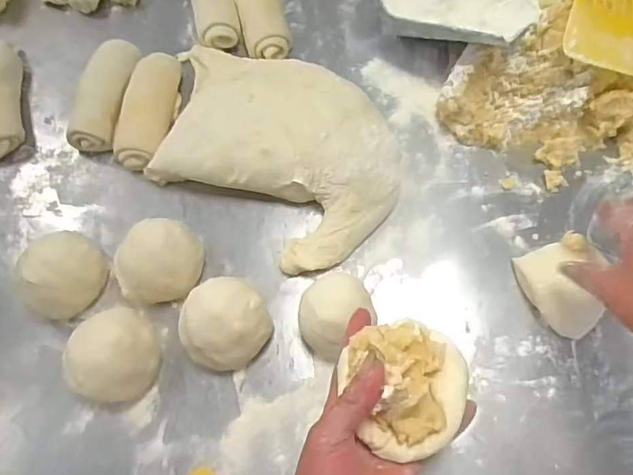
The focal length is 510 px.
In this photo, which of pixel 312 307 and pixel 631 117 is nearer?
pixel 312 307

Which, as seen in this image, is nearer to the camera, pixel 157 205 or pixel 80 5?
pixel 157 205

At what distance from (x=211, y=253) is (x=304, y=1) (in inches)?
14.34

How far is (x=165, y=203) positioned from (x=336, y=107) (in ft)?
0.723

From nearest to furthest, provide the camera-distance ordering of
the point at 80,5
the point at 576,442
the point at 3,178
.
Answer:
1. the point at 576,442
2. the point at 3,178
3. the point at 80,5

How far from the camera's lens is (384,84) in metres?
0.621

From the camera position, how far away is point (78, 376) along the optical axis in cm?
45.7

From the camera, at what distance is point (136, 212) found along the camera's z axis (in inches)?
22.81

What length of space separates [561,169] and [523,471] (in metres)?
0.322

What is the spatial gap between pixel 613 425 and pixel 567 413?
0.041 m

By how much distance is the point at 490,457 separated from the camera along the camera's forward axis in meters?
0.468

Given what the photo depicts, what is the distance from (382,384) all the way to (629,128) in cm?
43.9

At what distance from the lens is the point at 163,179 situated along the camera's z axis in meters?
0.571

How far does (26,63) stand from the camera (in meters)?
0.648

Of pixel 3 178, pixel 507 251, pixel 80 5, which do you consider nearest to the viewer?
pixel 507 251

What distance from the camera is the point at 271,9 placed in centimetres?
62.7

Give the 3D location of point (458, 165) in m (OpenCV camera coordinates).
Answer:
(0.163, -0.083, 0.576)

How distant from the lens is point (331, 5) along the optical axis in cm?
67.2

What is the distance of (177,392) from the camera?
50.5cm

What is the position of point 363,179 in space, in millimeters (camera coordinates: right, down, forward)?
(49, -61, 528)

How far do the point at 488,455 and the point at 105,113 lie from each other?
545mm

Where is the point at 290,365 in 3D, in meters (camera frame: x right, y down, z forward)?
(-0.026, 0.129, 0.517)
